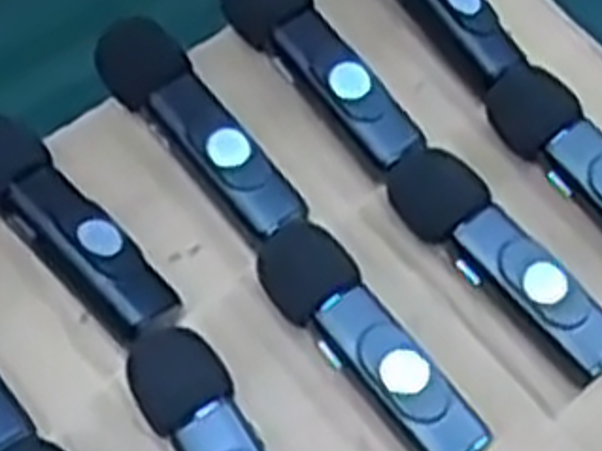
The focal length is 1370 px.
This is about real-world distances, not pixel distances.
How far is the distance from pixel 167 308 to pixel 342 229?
49 millimetres

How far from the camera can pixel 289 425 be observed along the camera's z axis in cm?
30.2

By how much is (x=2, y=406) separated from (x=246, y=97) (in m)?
0.097

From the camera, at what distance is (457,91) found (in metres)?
0.340

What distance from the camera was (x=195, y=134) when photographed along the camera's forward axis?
1.033ft

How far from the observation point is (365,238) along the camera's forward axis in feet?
1.065

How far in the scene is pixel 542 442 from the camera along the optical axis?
0.988ft

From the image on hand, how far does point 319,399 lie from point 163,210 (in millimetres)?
59

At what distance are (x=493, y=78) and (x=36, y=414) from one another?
5.20 inches

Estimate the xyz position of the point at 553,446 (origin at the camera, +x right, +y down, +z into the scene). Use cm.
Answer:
(5.6, 4.9, 30.1)

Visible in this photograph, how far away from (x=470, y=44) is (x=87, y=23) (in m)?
0.108

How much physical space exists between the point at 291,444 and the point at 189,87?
0.087 metres

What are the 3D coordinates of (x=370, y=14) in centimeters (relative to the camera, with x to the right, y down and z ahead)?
(1.8, -5.5, 35.4)

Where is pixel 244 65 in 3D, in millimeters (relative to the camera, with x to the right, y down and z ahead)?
(-14, -40, 341)

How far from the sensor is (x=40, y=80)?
1.194 ft

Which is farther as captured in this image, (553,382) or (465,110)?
(465,110)

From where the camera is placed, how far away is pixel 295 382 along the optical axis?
30.6 cm

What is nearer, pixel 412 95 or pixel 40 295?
pixel 40 295

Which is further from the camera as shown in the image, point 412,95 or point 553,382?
point 412,95

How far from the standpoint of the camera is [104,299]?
29.9 cm

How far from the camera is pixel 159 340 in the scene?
296 millimetres
